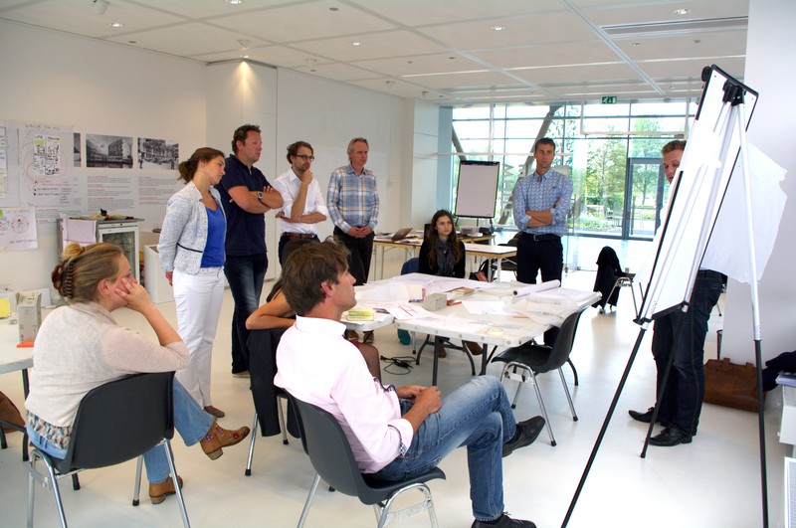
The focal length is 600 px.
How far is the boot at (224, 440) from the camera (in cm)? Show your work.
Opposite edges: (206, 455), (247, 426)
True size ≈ 23.3 cm
Size in pixels = √((247 − 206)² + (455 − 426)²) = 50 px
Distance = focal length × true size ÷ size in pixels = 600 × 23.3 ÷ 50 = 279.6 cm
